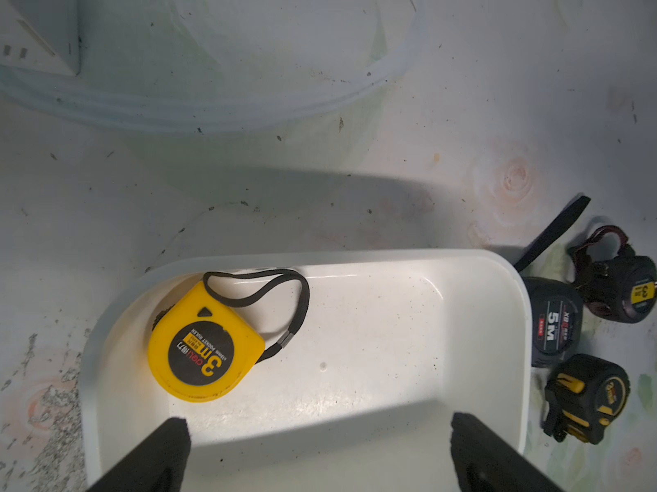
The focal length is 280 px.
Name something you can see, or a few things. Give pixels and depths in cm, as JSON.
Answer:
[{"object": "yellow tape measure", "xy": [204, 345], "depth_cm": 15.1}]

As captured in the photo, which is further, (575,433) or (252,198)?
(575,433)

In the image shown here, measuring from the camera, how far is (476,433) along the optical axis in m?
0.079

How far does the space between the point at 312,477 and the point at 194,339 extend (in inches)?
5.43

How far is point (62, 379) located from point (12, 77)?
15.6 centimetres

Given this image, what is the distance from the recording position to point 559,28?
270 mm

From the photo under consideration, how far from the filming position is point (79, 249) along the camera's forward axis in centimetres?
15.3

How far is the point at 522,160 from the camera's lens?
0.263 m

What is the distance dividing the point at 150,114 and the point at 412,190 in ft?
0.608

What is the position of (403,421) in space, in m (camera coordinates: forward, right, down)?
(0.226, 0.062, 0.139)

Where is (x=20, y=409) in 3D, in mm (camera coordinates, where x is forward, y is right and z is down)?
(145, -176, 87)

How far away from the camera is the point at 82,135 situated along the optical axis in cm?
15.3

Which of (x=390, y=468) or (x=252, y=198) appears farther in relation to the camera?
(x=390, y=468)

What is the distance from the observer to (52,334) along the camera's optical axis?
150mm

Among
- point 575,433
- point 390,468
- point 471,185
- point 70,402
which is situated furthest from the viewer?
point 575,433

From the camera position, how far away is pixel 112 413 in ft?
0.379

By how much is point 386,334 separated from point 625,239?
26.2 cm

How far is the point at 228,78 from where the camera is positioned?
17.8cm
